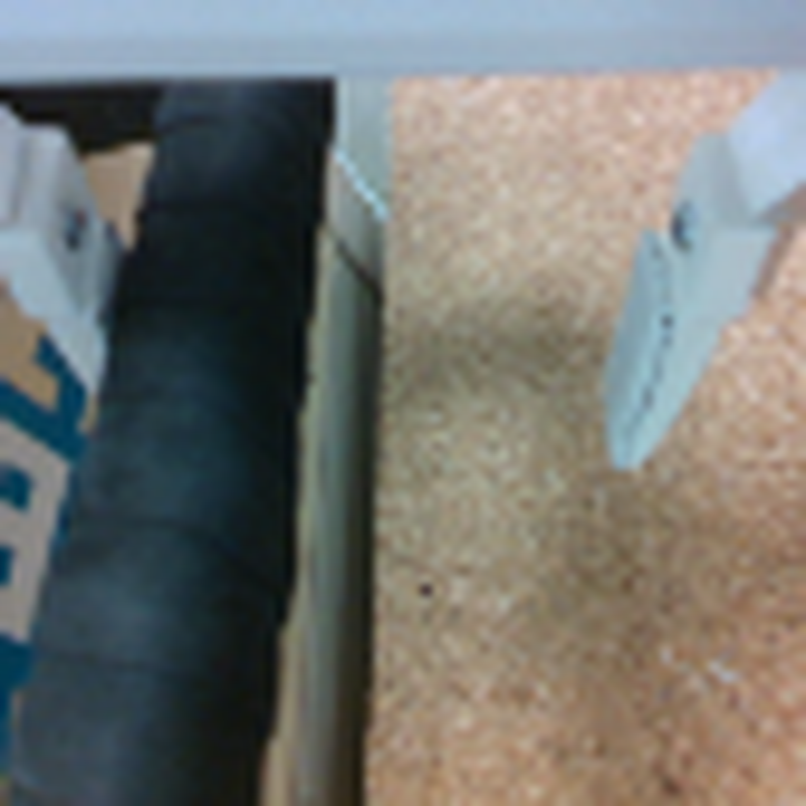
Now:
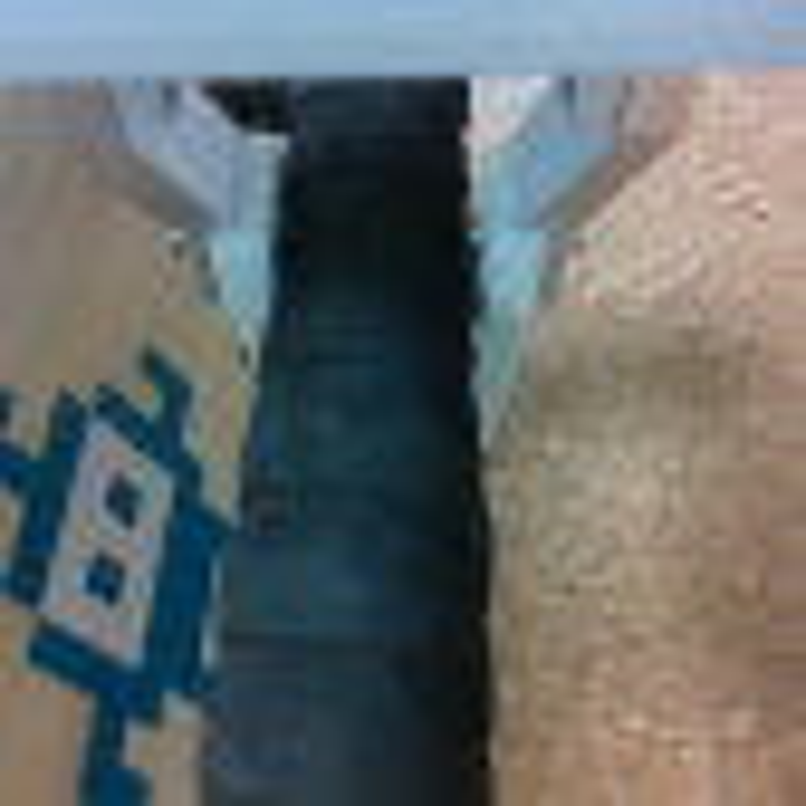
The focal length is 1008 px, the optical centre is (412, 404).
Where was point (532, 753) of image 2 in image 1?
out of view
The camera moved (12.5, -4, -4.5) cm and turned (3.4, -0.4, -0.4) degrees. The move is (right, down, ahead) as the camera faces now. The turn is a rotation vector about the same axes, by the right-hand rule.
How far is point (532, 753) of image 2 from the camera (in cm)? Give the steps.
Same point in image 1: out of view, so can't triangulate
Estimated depth ≈ 24.4 cm
